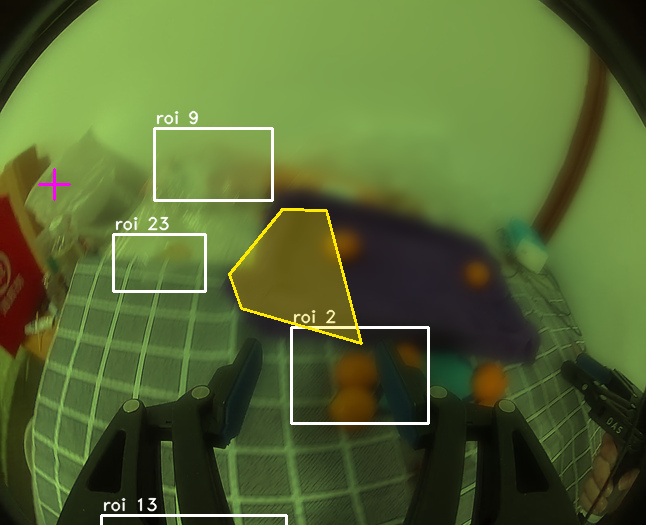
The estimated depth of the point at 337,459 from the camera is 15.0 cm.
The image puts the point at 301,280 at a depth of 25.4 cm.
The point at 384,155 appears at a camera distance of 38.7 cm.
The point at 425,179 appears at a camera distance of 39.9 cm.
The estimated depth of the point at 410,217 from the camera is 35.2 cm.
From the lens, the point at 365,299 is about 26.0 cm away.
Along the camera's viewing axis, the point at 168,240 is 24.8 cm out.
